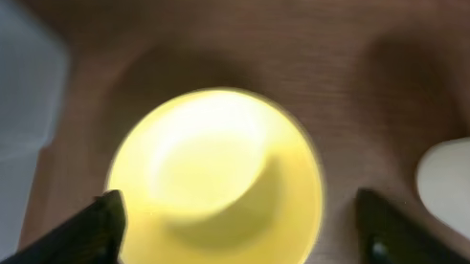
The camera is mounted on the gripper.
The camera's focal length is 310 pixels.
### How far are the gripper fingertips from the yellow bowl at pixel (x=223, y=199)? Round it.
12 centimetres

